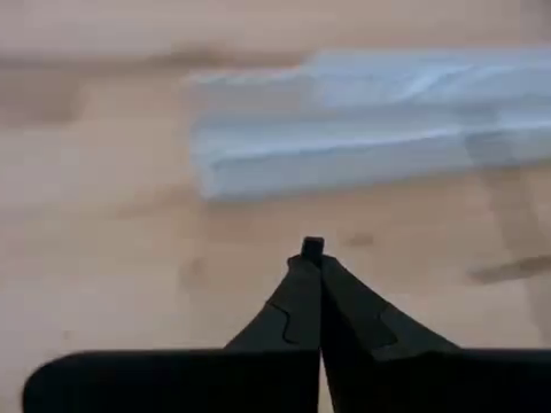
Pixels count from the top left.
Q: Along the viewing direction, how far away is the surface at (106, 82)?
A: roughly 238 millimetres
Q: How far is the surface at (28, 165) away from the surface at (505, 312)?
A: roughly 284 millimetres
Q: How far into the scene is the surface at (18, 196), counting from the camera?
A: roughly 194 millimetres
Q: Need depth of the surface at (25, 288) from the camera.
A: roughly 175 millimetres
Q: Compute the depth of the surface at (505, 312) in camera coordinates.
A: roughly 216 millimetres
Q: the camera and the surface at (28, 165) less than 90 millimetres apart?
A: nope
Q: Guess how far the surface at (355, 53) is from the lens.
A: roughly 295 millimetres
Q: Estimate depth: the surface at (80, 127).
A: roughly 220 millimetres
